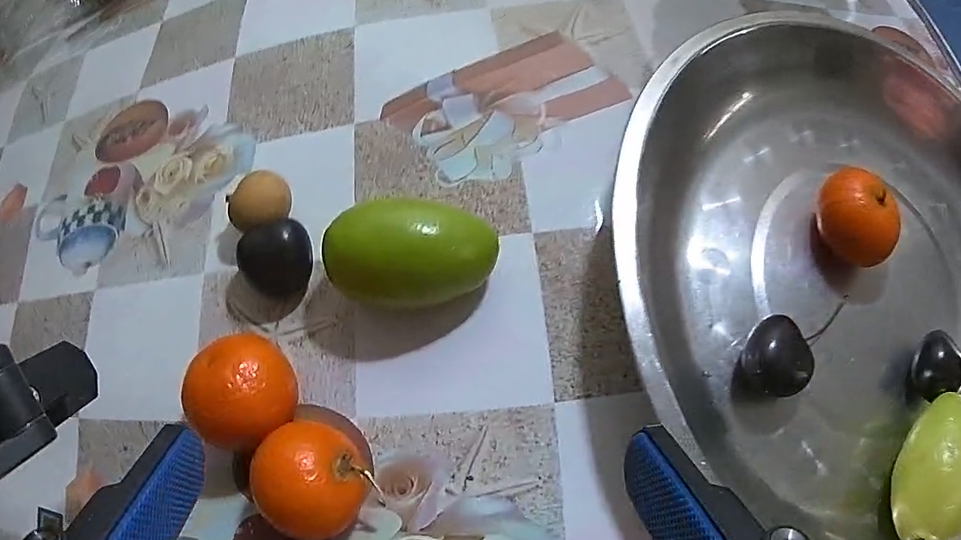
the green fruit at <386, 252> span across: 4 centimetres.
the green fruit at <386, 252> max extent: 6 centimetres.
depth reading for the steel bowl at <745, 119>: 18 centimetres.
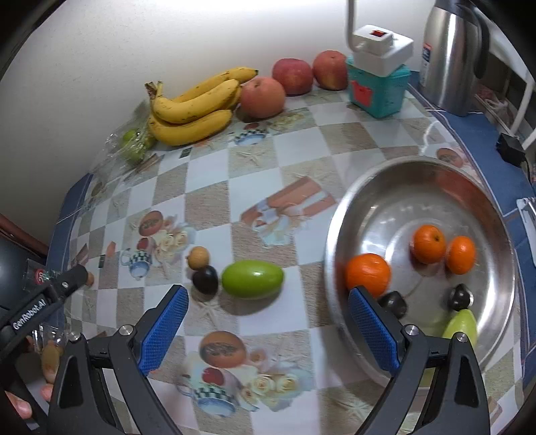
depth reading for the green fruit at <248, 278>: 17 centimetres.
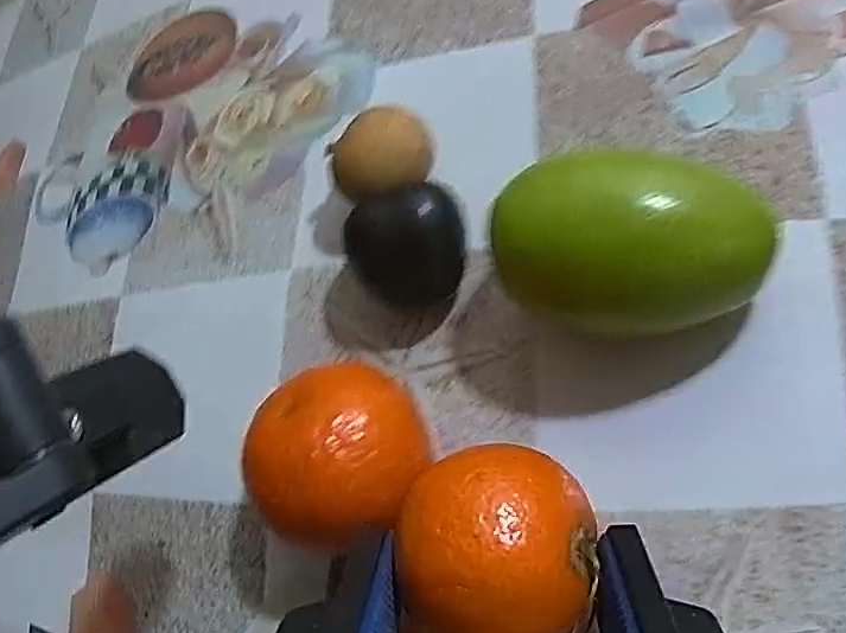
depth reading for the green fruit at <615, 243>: 13 centimetres.
